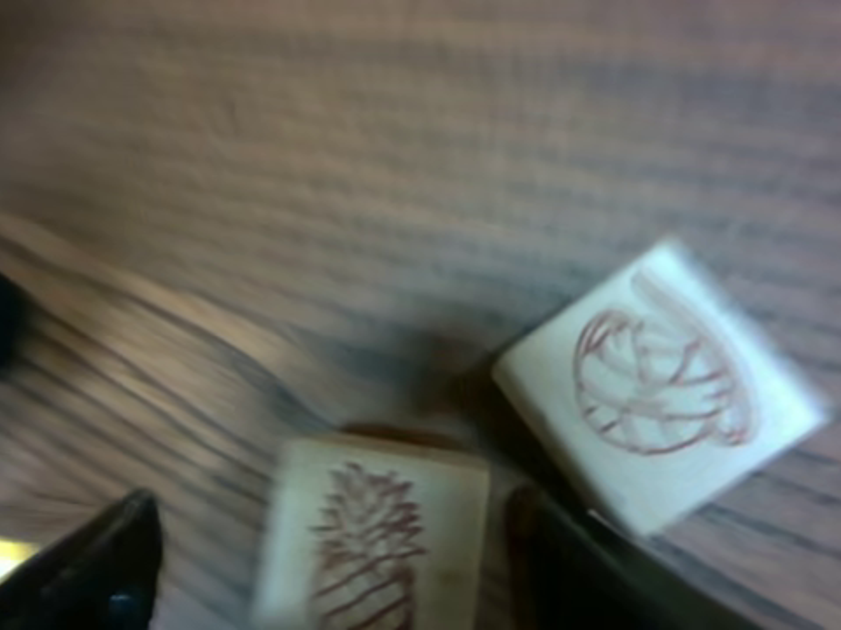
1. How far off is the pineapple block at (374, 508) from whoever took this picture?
8 cm
